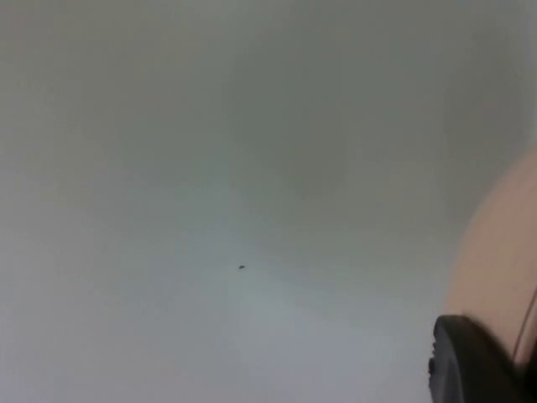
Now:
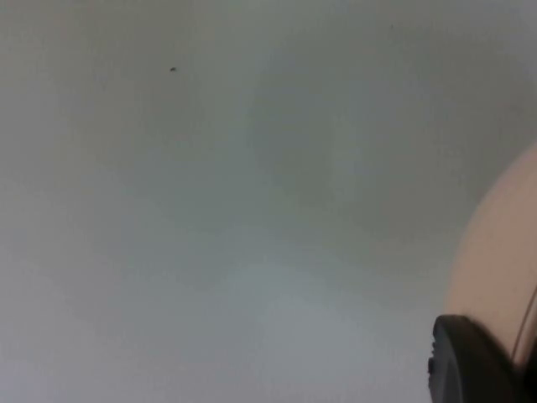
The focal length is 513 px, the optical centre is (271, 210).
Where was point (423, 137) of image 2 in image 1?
hidden
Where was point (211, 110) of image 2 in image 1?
[277, 307]
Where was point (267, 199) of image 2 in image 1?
[328, 390]
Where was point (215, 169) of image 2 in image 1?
[278, 364]
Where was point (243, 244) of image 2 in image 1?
out of view
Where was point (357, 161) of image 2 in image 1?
[418, 348]
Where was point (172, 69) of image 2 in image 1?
[239, 269]
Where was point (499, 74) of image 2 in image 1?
out of view
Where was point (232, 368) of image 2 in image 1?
out of view
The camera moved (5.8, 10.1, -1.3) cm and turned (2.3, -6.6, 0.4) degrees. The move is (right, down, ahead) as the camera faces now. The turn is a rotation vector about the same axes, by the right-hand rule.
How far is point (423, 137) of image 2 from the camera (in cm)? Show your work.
Match in image 1: hidden, so can't triangulate
Estimated depth ≈ 25.4 cm
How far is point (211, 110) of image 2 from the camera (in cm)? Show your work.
Match in image 1: (277, 307)
Lens distortion: small
With the camera's turn undone = (277, 307) rotated by (-2.3, 6.6, -0.4) degrees = (338, 329)
Disparity in y = 329 - 110 = 219 px
Pixels from centre = 329 - 210 = 119 px
Depth = (focal length * move down - pixels from centre * move ahead) / disparity = (513 * 10.1 - 119 * (-1.3)) / 219 = (5181.3 - (-154.7)) / 219 = 5336 / 219 = 24.4 cm
